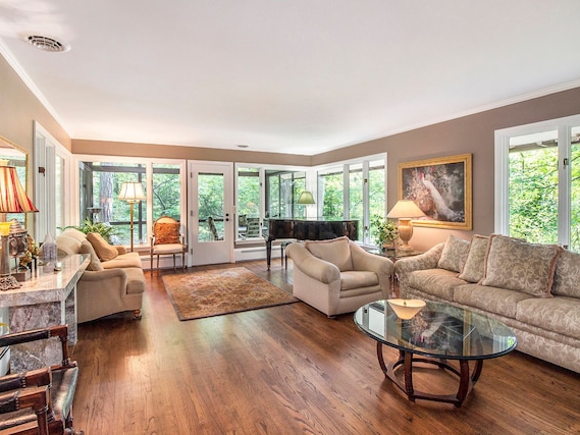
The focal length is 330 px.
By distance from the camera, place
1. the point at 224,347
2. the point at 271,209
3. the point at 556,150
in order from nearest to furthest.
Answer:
the point at 224,347
the point at 556,150
the point at 271,209

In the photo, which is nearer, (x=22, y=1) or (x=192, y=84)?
(x=22, y=1)

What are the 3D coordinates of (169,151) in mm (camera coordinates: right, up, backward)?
(-2421, 1333, -6543)

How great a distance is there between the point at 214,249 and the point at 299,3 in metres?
5.62

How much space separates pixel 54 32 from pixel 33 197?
5.55 feet

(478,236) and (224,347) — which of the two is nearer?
(224,347)

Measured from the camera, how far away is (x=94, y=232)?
4.91 metres

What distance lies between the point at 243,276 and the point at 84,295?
266 cm

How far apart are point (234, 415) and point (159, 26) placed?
104 inches

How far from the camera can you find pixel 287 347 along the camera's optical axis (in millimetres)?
2955

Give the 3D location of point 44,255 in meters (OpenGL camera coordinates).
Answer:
(-2.08, -0.32, -2.74)

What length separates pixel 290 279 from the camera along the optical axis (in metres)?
5.46

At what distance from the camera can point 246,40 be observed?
2466 mm

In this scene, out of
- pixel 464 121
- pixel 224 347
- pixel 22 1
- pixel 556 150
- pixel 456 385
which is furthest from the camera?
pixel 464 121

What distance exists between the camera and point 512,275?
3.12 m

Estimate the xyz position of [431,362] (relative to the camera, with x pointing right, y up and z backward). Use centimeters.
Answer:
(114, -117, -264)

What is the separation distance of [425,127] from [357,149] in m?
1.61

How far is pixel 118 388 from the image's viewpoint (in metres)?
2.31

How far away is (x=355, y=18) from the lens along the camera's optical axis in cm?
220

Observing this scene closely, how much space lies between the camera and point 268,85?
11.1 feet

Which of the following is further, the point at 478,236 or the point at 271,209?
the point at 271,209

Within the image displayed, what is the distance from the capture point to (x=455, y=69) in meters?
3.05

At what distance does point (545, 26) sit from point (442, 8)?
879 mm
